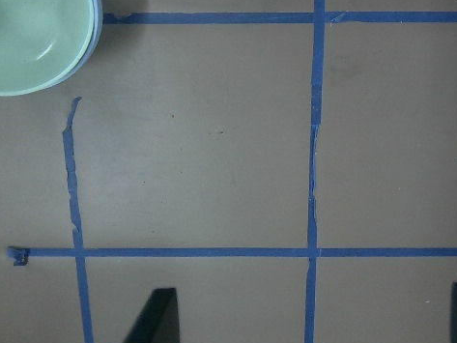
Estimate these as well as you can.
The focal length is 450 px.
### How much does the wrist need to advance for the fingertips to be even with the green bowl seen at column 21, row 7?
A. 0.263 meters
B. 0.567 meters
A. 0.263 meters

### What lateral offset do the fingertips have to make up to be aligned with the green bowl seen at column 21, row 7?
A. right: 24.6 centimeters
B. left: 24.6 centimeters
B. left: 24.6 centimeters

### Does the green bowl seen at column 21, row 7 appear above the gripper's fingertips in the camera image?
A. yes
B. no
A. yes

